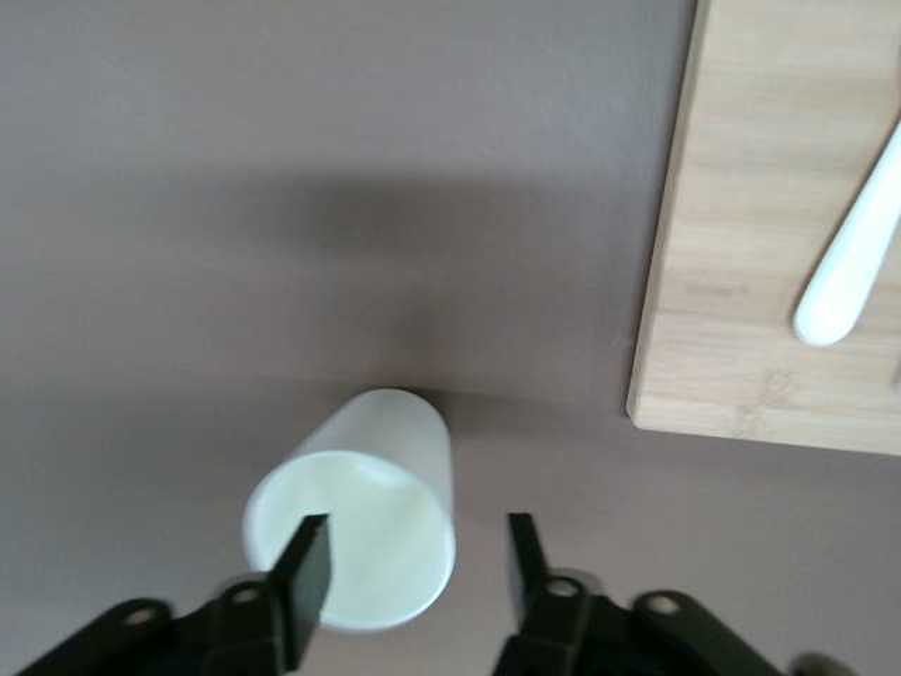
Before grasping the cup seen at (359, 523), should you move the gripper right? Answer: nope
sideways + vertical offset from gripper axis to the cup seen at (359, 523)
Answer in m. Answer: left by 0.030 / down by 0.030
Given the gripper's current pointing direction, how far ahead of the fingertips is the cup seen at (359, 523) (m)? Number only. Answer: 0.075
